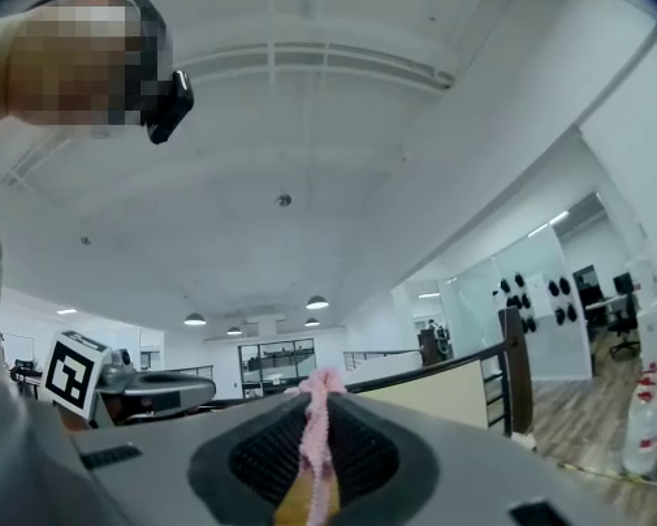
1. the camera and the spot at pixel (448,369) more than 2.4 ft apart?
Yep
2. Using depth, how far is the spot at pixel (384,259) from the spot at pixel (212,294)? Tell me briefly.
Around 15.2 ft, point to point.
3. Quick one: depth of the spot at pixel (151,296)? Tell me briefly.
Around 13.2 ft.
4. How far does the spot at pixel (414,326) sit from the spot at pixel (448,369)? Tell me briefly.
~9.3 ft
